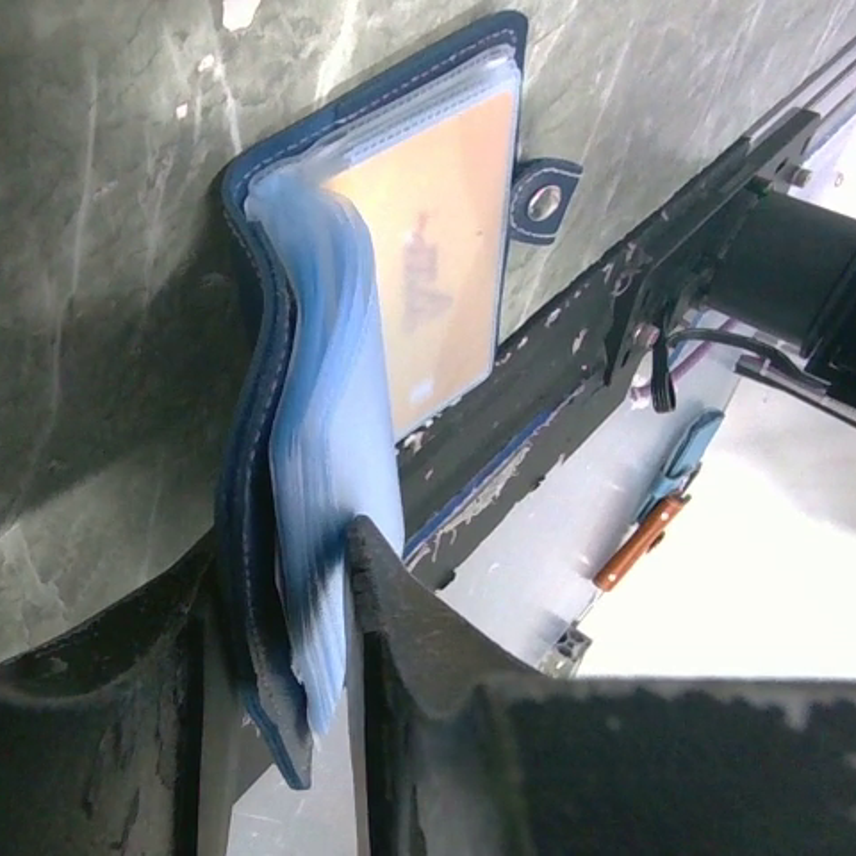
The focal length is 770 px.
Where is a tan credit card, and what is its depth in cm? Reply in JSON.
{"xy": [425, 188], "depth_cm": 17.2}
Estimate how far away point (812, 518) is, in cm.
97.3
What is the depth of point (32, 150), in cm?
10.7
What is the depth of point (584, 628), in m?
0.803
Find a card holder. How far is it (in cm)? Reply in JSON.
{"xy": [309, 468], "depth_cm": 12.6}
